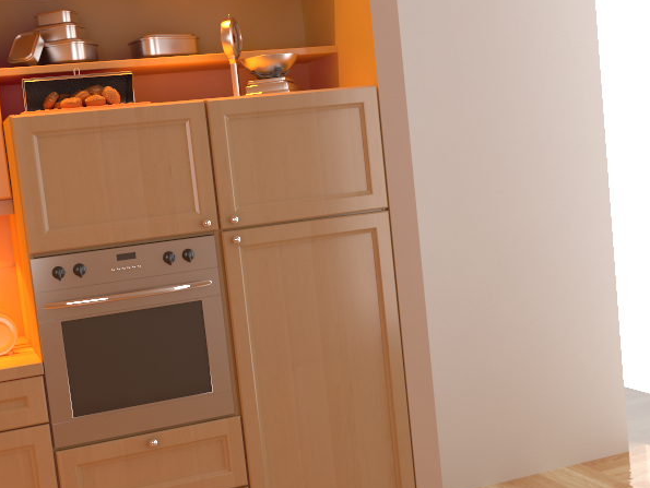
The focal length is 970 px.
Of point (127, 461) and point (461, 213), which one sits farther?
point (461, 213)

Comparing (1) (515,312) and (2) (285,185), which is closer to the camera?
(2) (285,185)

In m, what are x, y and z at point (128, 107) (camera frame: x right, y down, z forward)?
(-0.60, -0.42, 2.94)

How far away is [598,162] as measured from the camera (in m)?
4.34

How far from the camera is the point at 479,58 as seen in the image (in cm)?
409

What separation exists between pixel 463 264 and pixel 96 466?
1.82 meters

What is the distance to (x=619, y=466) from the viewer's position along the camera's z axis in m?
4.28

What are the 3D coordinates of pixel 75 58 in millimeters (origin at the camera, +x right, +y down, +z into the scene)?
(-834, -622, 3217)

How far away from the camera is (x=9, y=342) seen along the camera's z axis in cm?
306

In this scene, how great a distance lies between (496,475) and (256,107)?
6.75 feet

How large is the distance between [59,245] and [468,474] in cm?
214

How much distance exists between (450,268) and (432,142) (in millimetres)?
529

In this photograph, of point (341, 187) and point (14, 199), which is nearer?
point (14, 199)

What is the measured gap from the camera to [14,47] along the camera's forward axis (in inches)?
125

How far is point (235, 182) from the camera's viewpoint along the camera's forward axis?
309 cm

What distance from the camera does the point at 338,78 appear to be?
3.55m

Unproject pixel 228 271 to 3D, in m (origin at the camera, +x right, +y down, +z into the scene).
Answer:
(-0.31, 0.09, 3.09)

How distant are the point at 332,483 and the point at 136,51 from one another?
1.64 m

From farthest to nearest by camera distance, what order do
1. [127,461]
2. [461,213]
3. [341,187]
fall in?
[461,213] > [341,187] > [127,461]

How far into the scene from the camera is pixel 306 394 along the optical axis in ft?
10.6

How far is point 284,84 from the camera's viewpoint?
3.17 m

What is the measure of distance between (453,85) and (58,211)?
1.85 meters

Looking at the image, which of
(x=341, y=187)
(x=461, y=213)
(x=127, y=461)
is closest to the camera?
(x=127, y=461)
